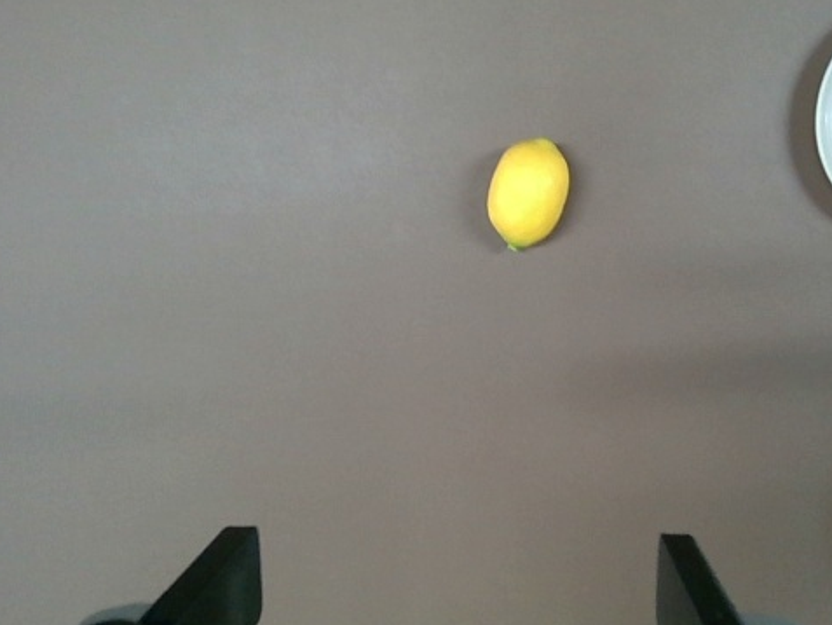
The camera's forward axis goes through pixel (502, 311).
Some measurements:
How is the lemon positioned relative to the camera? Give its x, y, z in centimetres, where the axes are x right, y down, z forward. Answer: (2.1, -9.7, 52.4)
